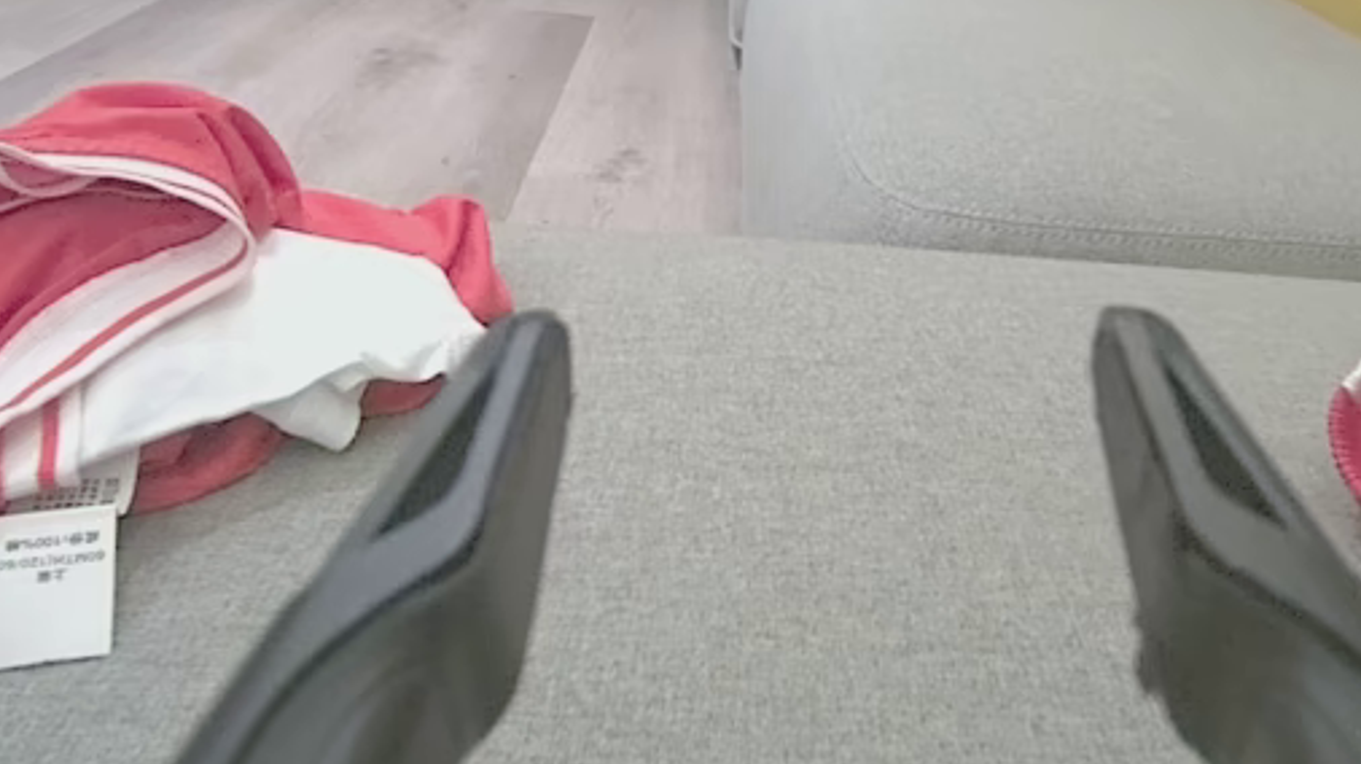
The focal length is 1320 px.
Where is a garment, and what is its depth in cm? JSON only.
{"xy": [165, 310], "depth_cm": 32.0}
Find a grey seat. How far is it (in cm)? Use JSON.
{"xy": [1036, 87], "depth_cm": 84.4}
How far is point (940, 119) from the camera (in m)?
0.80
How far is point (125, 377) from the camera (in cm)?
30.7
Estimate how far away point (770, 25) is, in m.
1.32
